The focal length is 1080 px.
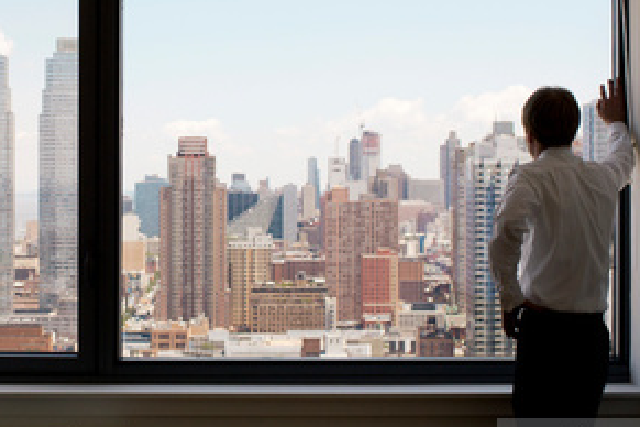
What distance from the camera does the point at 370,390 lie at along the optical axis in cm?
350

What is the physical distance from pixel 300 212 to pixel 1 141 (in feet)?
3.42

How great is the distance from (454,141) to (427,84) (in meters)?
0.21

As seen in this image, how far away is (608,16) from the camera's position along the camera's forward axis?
12.4 feet

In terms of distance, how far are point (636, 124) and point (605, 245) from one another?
0.62 m

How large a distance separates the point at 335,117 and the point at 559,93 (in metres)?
0.73

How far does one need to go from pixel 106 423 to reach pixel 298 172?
104cm

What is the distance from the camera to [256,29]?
3.63 metres

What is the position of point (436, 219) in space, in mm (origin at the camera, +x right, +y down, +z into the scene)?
(382, 16, 3725)

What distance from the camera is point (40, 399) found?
337cm

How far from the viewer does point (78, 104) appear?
355 cm

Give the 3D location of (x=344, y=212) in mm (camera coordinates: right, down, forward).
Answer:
(76, -5, 3685)

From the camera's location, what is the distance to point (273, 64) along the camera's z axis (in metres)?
3.64

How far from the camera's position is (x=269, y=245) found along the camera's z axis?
3.66m

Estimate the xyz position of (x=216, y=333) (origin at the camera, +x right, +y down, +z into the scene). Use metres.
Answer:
(-0.35, 0.40, 3.64)

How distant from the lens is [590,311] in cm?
325

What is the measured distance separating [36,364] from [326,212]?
110 cm

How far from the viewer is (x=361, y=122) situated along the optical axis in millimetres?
3681
